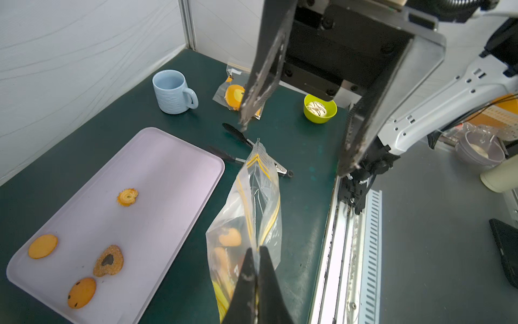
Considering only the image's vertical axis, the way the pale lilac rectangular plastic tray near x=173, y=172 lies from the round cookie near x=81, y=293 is up.
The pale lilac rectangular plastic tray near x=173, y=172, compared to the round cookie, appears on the right side in the image.
